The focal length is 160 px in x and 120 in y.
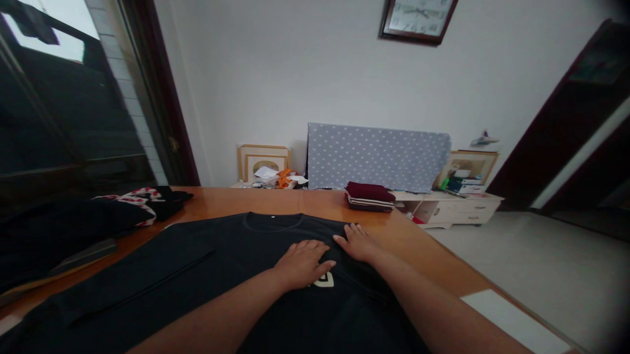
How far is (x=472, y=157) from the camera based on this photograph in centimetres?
187.8

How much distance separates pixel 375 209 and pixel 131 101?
1.752 meters

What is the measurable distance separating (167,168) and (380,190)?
5.362 feet

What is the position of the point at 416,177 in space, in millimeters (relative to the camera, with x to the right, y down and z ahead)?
(1002, -54, 1578)

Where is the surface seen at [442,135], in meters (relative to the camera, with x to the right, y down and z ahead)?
(1.137, -0.549, 1.416)

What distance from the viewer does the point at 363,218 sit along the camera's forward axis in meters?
0.626

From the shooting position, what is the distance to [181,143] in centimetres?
120.2

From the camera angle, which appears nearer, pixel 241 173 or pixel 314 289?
pixel 314 289

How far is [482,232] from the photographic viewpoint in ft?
6.817

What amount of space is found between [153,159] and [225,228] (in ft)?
4.569

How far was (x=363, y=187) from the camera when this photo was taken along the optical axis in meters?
0.699

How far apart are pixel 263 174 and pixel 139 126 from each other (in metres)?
0.960

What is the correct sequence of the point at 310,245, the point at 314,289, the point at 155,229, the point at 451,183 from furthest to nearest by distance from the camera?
1. the point at 451,183
2. the point at 155,229
3. the point at 310,245
4. the point at 314,289

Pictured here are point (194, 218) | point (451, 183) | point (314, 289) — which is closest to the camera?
point (314, 289)

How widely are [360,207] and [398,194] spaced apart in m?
1.141

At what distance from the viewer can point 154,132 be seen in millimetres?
1124

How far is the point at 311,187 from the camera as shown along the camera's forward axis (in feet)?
4.795

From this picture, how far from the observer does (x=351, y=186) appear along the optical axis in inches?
27.91

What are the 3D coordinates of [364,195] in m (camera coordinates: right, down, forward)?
(0.197, 0.075, 0.645)

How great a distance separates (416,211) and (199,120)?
235.1 cm

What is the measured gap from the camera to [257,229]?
0.493 metres

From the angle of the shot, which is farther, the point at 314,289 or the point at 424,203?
the point at 424,203

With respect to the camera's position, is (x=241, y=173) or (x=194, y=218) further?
(x=241, y=173)
